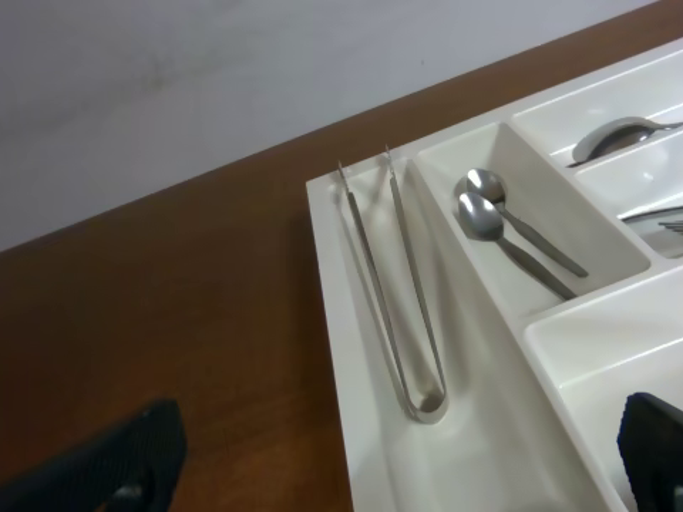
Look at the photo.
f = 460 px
Shift the hand to face the tray @ x=374, y=425: how much over and up or down?
left 0.013 m, down 0.086 m
What forward advance puts the fingertips level with the tray @ x=374, y=425?
roughly 0.081 m
